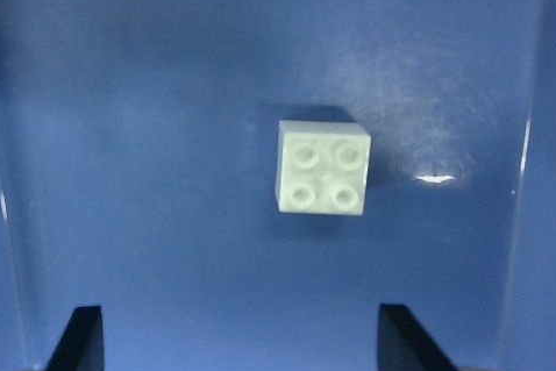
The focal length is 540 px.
> How far away from the viewer does the shallow rectangular blue plastic tray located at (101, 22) sit?
A. 0.102 m B. 0.463 m C. 0.217 m
C
> Under 0.19 m from my fingertips to the block?
A. Yes B. No
A
> Side of the shallow rectangular blue plastic tray with respect to the end effector: left or right?
A. left B. right
A
